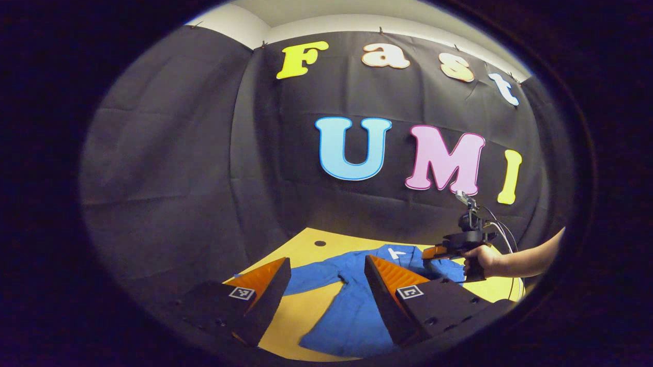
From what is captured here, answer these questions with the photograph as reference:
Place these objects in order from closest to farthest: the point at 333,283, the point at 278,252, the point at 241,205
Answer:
1. the point at 333,283
2. the point at 278,252
3. the point at 241,205

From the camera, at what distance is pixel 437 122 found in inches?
21.04

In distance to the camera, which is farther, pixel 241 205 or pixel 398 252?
pixel 241 205

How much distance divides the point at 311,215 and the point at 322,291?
501mm

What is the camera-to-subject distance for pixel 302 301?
0.968ft

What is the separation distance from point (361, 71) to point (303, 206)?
801 millimetres

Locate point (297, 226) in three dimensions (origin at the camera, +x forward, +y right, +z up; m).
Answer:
(0.864, -0.158, -0.266)

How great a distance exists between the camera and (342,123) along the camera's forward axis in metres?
0.65

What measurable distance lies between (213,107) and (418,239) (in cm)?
118.6

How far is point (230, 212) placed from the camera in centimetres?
65.3

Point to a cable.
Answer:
(507, 235)

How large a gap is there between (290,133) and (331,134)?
20.8 centimetres

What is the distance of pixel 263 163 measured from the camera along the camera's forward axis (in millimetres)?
799

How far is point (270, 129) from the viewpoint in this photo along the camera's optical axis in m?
0.77

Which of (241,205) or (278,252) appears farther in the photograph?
(241,205)

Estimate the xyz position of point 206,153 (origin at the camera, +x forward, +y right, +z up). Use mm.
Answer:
(555, -507, 147)

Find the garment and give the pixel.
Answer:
(352, 312)

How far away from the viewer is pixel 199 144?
1.719 ft

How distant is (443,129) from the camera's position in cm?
53.3

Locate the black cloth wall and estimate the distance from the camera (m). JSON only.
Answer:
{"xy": [202, 167], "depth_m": 0.545}
